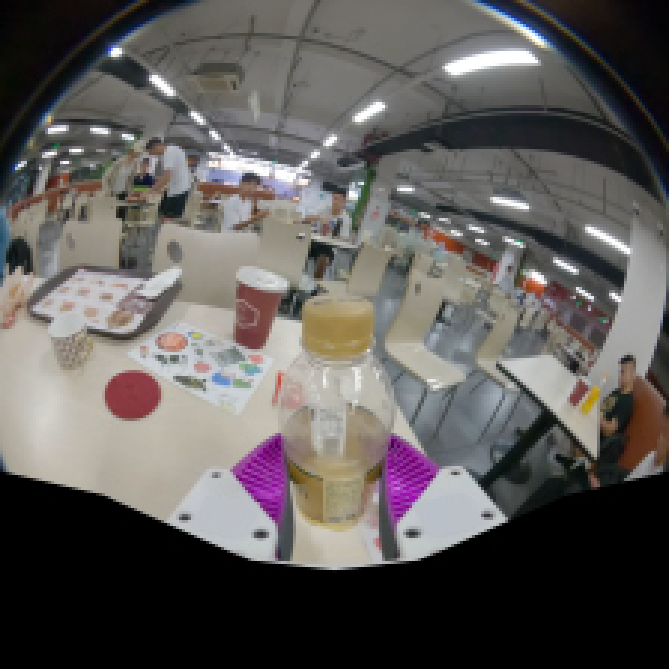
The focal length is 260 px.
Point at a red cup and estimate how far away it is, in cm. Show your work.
Location: (261, 306)
Edge pixels: (238, 306), (277, 308)
Span in the image = √((277 − 238)² + (308 − 306)²) = 39 px
Actual span ≈ 6.4 cm
Distance from the camera = focal length × actual span / span in the image = 260 × 6.4 / 39 = 42.7 cm
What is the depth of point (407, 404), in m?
1.77
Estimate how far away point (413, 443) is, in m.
0.35
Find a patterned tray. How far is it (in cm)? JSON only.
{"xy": [204, 365], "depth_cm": 35.9}
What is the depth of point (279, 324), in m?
0.56
